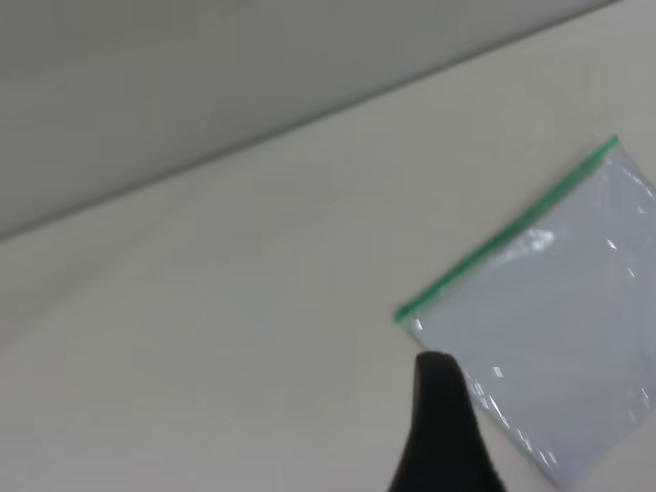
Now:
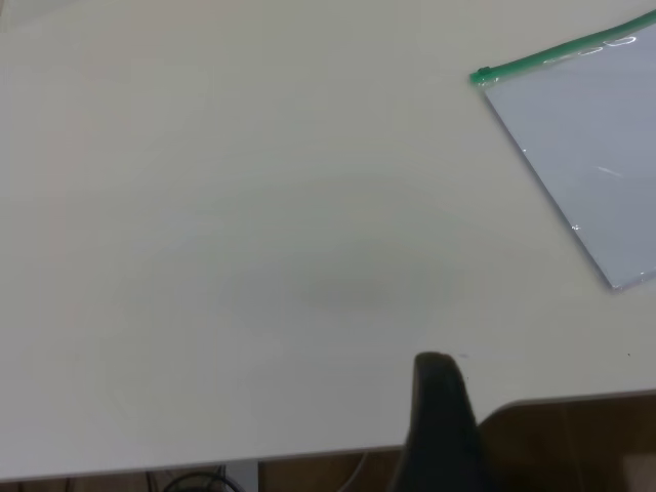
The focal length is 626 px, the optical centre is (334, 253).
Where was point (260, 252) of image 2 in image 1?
out of view
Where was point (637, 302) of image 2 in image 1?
out of view
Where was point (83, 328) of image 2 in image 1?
out of view
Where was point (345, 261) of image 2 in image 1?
out of view
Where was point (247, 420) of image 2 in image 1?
out of view
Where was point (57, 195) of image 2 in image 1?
out of view
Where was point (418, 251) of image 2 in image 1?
out of view
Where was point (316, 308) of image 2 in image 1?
out of view
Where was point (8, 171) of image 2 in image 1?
out of view
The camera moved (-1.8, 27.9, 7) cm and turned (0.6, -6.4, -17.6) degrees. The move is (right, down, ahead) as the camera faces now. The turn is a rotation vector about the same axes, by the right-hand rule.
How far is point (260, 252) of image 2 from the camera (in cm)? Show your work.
Match in image 1: out of view, so can't triangulate
Estimated depth ≈ 51.8 cm
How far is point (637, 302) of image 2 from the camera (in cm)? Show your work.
Match in image 1: out of view, so can't triangulate
Estimated depth ≈ 48.8 cm
